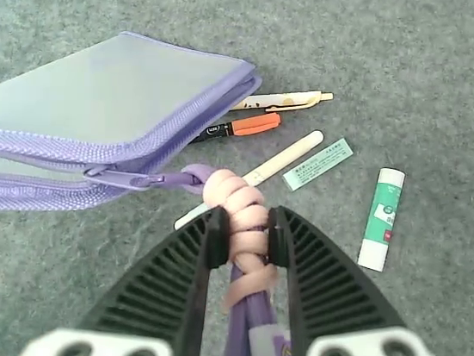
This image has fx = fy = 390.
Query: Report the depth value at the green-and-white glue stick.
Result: 12.4 in
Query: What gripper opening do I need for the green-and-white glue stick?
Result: 0.8 in
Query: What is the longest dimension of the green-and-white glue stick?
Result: 3.2 in
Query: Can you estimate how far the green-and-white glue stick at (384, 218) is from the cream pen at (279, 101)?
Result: 5.1 in
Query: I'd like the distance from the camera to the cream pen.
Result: 13.3 in
